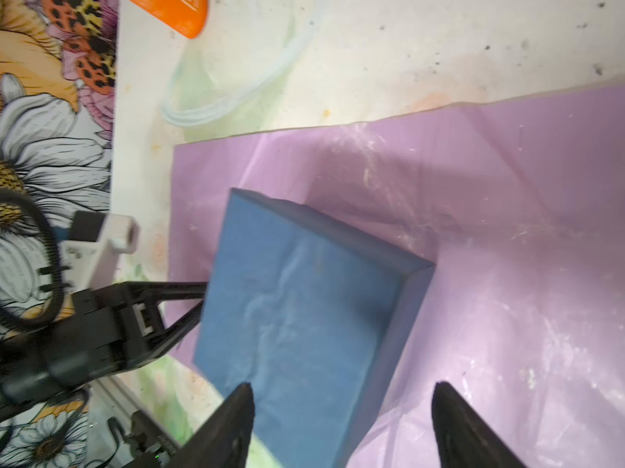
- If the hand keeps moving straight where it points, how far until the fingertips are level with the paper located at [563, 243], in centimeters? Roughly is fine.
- about 7 centimeters
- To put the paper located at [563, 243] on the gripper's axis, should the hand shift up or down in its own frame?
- up
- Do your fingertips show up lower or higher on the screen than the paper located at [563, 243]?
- lower
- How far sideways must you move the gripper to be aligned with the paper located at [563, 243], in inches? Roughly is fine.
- right 5 inches
